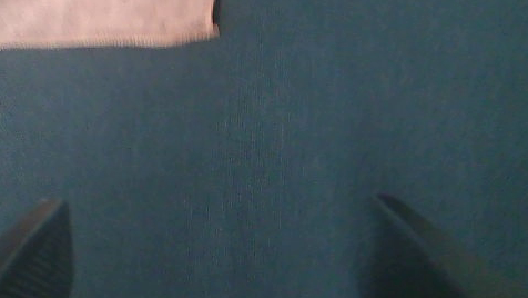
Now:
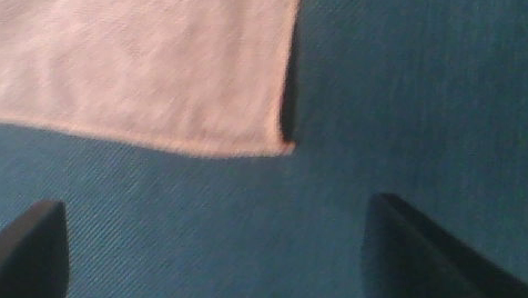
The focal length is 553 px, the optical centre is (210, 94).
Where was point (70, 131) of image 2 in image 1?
[73, 47]
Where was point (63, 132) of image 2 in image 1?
[68, 49]
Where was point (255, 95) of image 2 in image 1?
[199, 9]
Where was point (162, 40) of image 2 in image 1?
out of view
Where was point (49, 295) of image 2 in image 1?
on the gripper
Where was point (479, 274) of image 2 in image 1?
on the gripper
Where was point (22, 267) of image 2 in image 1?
on the gripper
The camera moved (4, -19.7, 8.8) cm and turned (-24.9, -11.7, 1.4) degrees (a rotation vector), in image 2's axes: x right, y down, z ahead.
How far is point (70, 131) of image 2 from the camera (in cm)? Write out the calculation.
In image 1: (73, 47)
Lens distortion: small
Corrected for the turn = (73, 47) rotated by (24.9, 11.7, -1.4) degrees = (175, -214)
Parallax in y = -214 - 131 = -345 px
Pixels from centre = -214 - 94 = -308 px
Depth = (focal length * move down - pixels from centre * move ahead) / parallax = (553 * (-19.7) - (-308) * 8.8) / (-345) = (-10894.1 - (-2710.4)) / (-345) = -8183.7 / (-345) = 23.7 cm
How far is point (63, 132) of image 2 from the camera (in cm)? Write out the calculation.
In image 1: (68, 49)
Lens distortion: small
Corrected for the turn = (68, 49) rotated by (24.9, 11.7, -1.4) degrees = (170, -211)
Parallax in y = -211 - 132 = -343 px
Pixels from centre = -211 - 94 = -305 px
Depth = (focal length * move down - pixels from centre * move ahead) / parallax = (553 * (-19.7) - (-305) * 8.8) / (-343) = (-10894.1 - (-2684)) / (-343) = -8210.1 / (-343) = 23.9 cm
